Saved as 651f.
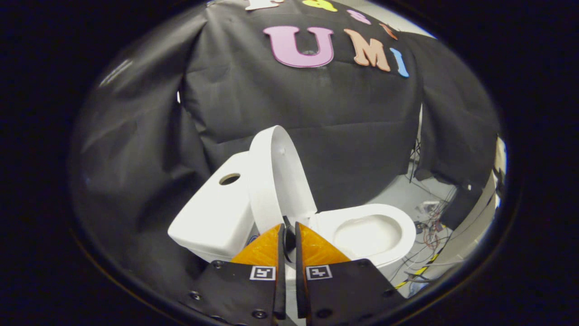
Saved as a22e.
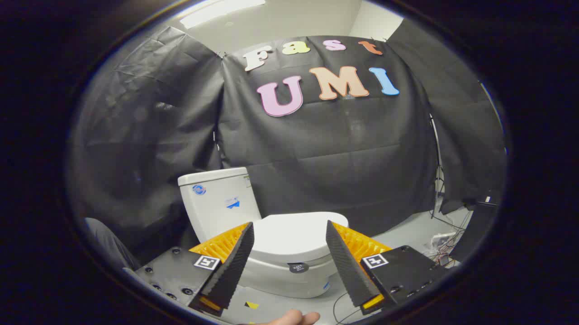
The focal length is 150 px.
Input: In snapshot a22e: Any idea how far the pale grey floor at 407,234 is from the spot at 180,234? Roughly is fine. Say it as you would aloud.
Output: Fifty-four inches.
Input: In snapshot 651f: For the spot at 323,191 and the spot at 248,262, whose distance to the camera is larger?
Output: The spot at 323,191.
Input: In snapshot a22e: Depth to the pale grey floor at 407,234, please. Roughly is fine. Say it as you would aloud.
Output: Twenty-eight inches.
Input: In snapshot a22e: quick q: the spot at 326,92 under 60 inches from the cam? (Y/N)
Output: Y.
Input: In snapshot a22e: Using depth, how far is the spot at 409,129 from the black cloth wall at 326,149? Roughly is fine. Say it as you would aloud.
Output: Twenty-four inches.
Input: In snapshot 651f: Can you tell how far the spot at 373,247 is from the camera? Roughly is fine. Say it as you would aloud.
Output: Sixteen inches.
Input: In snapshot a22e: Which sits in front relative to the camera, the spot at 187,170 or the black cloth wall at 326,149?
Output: The spot at 187,170.
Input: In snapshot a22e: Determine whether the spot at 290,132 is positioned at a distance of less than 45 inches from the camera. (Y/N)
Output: Y.
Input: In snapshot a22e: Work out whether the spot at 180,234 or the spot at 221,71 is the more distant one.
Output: The spot at 221,71.
